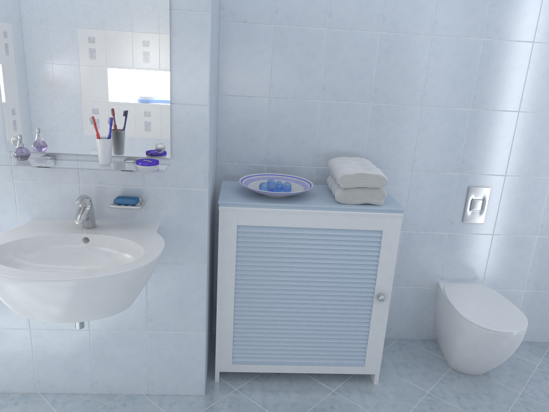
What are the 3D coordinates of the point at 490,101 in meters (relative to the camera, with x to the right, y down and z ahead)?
(1.08, -0.53, 2.38)

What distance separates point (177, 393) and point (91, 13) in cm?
165

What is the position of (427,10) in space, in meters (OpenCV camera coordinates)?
(0.72, -0.92, 2.24)

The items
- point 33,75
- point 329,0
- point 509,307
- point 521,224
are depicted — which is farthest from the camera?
point 521,224

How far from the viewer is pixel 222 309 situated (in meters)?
2.20

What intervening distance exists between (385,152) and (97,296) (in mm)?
1563

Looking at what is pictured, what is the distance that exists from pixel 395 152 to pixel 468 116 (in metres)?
0.40

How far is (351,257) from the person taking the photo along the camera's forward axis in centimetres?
216

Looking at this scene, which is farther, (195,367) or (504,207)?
(504,207)

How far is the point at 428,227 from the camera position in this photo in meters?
2.57

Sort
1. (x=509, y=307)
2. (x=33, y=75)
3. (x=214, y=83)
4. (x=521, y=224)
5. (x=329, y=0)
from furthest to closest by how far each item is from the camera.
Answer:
(x=521, y=224)
(x=509, y=307)
(x=329, y=0)
(x=214, y=83)
(x=33, y=75)

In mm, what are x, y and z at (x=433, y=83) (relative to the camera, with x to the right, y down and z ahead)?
(783, -601, 2342)

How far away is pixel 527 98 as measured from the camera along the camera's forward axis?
2.39m

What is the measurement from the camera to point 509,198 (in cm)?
255

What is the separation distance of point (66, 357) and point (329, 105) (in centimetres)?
169

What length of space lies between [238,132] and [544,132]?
1.57 metres

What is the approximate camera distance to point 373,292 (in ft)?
7.28

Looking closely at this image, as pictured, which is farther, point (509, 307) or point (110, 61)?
point (509, 307)

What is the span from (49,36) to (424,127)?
173 centimetres

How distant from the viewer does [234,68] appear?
2271mm

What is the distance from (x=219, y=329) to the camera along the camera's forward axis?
2.23 metres

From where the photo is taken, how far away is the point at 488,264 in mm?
2660
